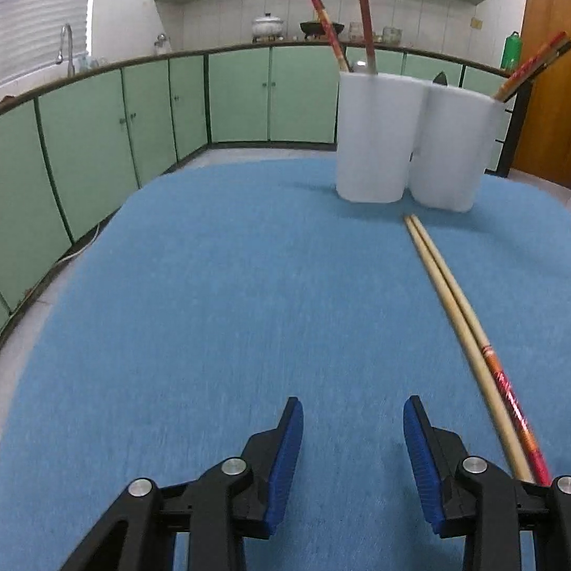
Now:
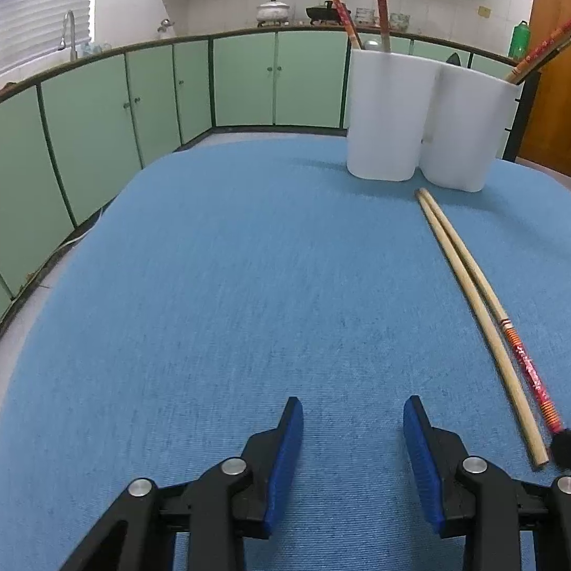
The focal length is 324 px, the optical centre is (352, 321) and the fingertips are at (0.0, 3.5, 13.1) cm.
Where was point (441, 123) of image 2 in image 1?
[429, 143]
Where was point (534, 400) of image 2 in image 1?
[514, 427]
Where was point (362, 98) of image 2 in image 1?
[350, 120]
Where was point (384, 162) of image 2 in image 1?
[372, 184]
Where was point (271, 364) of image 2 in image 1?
[259, 391]
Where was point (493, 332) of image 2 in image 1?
[476, 357]
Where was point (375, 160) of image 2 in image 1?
[363, 183]
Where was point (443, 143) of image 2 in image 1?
[431, 164]
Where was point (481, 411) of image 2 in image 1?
[465, 434]
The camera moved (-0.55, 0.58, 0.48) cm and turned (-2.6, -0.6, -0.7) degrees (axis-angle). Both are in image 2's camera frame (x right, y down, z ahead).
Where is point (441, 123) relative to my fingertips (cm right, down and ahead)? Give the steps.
In image 1: (429, 143)
Lens distortion: too large to triangulate
Estimated depth: about 24.0 cm
Right of the camera: about 7.9 cm
Down from the camera: about -17.6 cm
Offset = (right, down, depth) - fingertips = (7.9, -17.6, 24.0) - (0.0, 3.5, 13.1) = (7.9, -21.1, 10.9) cm
Between the fingers? no
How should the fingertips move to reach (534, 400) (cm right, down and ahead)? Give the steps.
In image 1: (514, 427)
Lens distortion: too large to triangulate
Estimated depth: about 14.2 cm
Right of the camera: about 9.2 cm
Down from the camera: about 4.0 cm
Offset = (right, down, depth) - fingertips = (9.2, 4.0, 14.2) - (0.0, 3.5, 13.1) = (9.2, 0.5, 1.1) cm
Between the fingers? no
